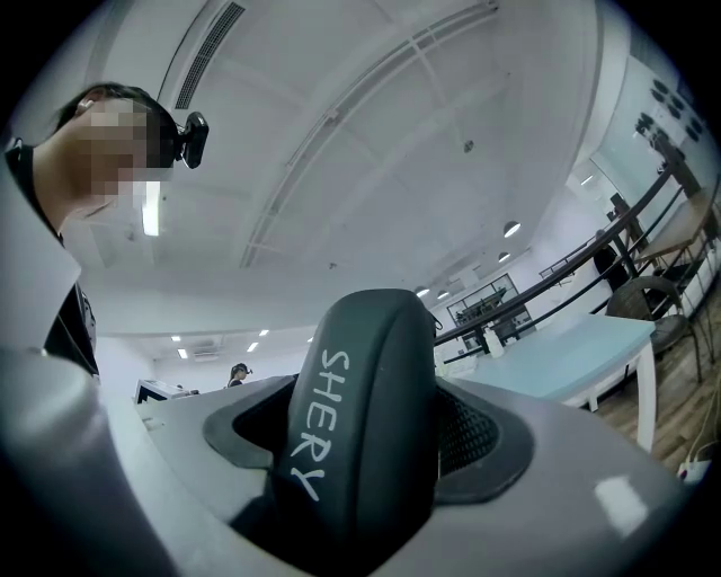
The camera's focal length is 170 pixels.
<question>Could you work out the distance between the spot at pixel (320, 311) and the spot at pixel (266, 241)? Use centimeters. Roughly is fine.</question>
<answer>215 cm</answer>
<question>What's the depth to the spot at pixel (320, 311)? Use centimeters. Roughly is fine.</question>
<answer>427 cm</answer>
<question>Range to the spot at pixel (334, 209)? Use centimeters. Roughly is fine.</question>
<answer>292 cm</answer>
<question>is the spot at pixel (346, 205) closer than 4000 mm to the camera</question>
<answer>yes</answer>
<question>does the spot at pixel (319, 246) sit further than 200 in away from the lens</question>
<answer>no</answer>
